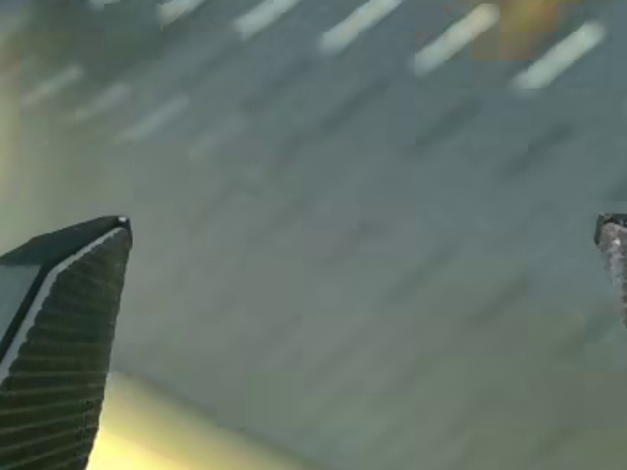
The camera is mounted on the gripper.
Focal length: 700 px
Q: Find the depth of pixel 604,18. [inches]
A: 5.6
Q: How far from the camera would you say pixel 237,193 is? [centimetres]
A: 20.3
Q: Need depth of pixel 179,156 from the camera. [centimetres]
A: 20.3
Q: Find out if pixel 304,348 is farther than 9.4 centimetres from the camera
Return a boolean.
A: True
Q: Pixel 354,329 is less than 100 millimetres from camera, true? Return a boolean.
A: False
